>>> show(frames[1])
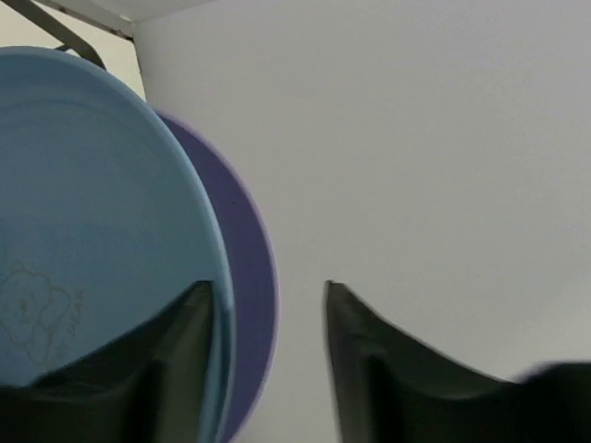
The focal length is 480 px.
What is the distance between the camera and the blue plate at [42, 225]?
19.4 cm
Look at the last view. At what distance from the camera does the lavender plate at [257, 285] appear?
20.7 cm
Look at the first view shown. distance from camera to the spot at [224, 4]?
62.4 cm
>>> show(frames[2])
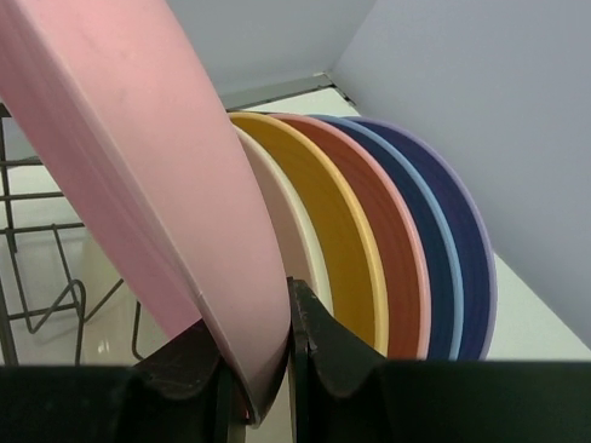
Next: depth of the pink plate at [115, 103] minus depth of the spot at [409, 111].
-62.6 cm
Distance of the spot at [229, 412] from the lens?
8.4 cm
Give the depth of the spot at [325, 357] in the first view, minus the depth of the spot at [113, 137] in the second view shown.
61.7 cm
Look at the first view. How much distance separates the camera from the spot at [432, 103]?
61.5 cm
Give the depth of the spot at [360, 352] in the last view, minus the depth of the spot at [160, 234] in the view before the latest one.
-8.0 cm
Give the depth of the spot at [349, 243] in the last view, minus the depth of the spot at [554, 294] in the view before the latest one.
-44.6 cm
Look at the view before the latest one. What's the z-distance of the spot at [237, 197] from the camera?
21.9 cm
